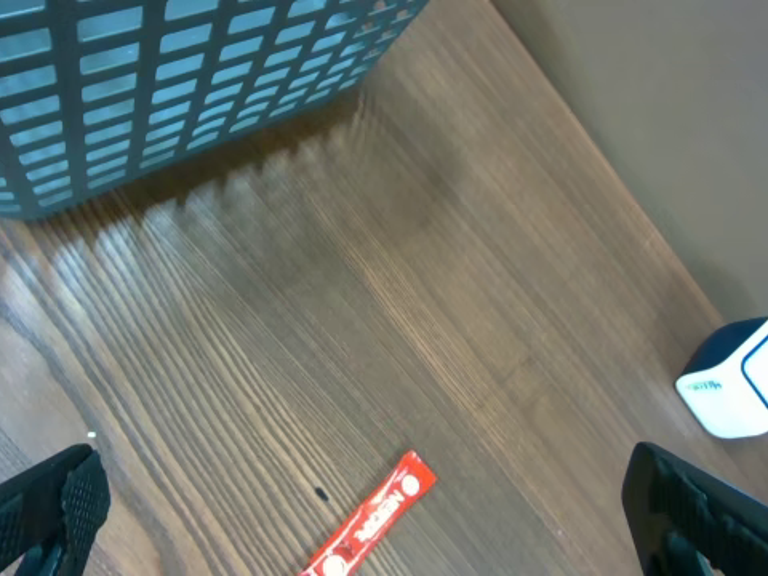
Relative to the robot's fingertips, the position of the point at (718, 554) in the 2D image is lower.
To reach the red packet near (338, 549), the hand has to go left.
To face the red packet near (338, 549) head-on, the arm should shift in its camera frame down.
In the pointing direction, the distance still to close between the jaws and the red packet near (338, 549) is 7.4 inches.
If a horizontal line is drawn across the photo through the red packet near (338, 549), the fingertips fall above it.
